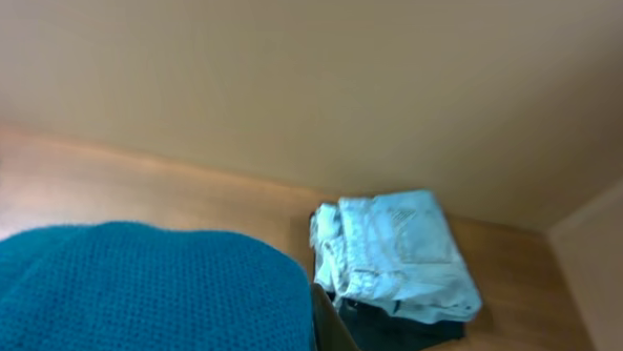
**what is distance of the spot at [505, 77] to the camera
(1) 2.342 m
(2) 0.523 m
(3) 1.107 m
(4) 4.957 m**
2

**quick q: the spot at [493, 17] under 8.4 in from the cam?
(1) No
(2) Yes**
1

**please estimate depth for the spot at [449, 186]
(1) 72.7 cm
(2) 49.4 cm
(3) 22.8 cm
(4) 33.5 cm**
1

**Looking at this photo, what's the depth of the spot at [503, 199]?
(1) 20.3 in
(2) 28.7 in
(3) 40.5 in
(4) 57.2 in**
2

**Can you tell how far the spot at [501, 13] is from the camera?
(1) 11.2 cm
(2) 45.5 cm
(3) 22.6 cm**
2

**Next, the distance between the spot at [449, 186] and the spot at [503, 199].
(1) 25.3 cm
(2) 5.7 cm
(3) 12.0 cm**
3

